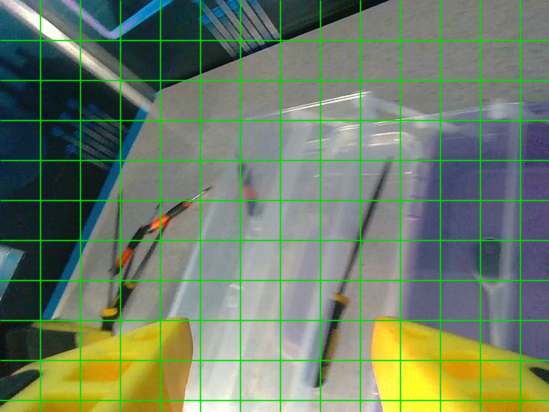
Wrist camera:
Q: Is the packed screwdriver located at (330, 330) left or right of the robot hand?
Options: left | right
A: right
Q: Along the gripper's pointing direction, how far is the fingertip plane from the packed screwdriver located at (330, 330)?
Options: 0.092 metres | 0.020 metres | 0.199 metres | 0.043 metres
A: 0.092 metres
